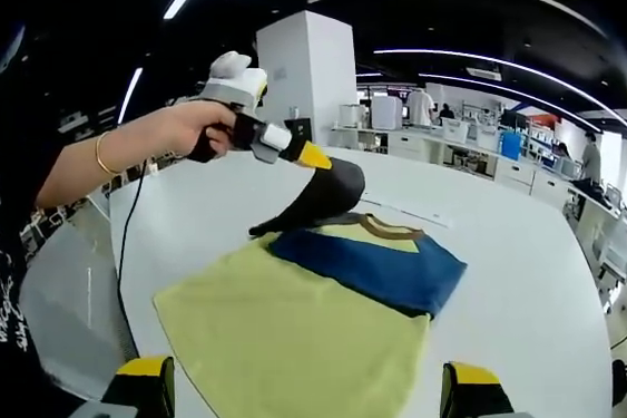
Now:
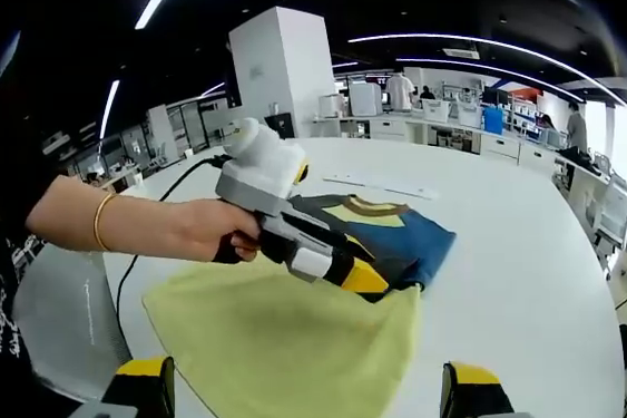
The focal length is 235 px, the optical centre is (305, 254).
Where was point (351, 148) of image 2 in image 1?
[369, 163]
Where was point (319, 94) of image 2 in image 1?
[340, 102]
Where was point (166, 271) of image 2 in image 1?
[178, 270]
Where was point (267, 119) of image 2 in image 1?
[287, 122]
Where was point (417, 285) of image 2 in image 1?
[426, 315]
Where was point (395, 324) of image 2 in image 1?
[402, 349]
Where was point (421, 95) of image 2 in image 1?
[441, 112]
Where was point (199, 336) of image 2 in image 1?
[210, 341]
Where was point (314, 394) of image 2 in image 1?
[320, 409]
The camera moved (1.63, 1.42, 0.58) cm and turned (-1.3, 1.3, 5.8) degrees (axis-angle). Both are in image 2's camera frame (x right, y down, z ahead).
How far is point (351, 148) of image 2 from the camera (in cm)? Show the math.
In image 1: (369, 163)
Lens distortion: too large to triangulate
Depth by eye ≈ 88.6 cm
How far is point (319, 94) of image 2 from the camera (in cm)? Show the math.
In image 1: (340, 102)
Lens distortion: too large to triangulate
Depth by eye ≈ 264.7 cm
